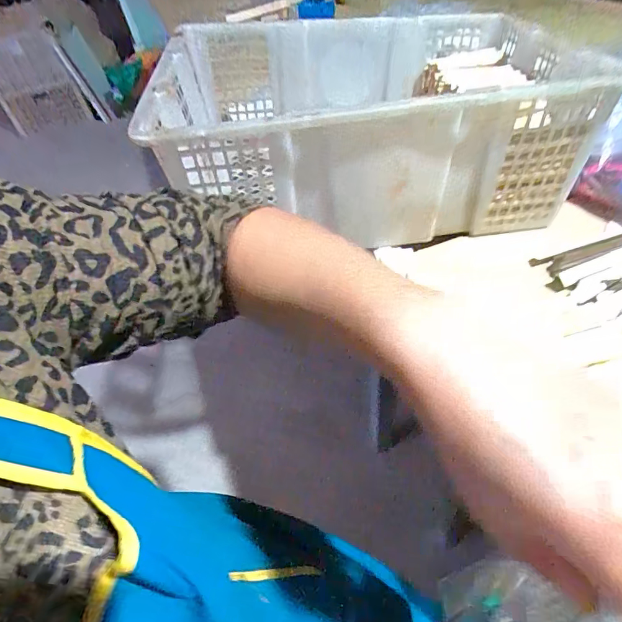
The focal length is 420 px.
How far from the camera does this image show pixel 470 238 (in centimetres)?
52.2

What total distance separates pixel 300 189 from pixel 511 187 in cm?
23.9

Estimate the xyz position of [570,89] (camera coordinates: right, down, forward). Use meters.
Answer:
(0.244, -0.206, 0.401)

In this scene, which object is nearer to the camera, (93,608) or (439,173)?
(93,608)

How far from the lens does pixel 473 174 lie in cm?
46.1

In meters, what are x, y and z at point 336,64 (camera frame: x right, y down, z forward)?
(0.044, -0.400, 0.721)

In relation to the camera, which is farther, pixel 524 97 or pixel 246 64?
pixel 246 64

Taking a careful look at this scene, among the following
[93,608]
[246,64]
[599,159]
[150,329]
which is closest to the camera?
[93,608]

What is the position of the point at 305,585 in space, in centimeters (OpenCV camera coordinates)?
(-0.5, 25.1, 35.8)

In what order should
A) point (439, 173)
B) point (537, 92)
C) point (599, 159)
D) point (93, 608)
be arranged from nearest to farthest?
point (93, 608)
point (537, 92)
point (439, 173)
point (599, 159)

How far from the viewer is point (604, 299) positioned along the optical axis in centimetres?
39.8

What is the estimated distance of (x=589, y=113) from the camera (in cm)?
42.1

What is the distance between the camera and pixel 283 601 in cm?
34.9

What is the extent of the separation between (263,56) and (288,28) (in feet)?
0.167

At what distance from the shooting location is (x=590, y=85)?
0.400 metres

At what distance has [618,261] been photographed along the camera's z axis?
433 mm

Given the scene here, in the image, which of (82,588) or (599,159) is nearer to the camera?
(82,588)

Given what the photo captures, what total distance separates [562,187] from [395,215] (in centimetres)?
19.3

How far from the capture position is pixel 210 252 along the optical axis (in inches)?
11.16

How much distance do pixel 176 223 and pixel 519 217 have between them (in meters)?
0.413

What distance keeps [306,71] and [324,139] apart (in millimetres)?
419

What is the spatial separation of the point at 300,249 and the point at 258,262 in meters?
0.031

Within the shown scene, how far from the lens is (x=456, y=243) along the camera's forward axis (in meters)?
0.524
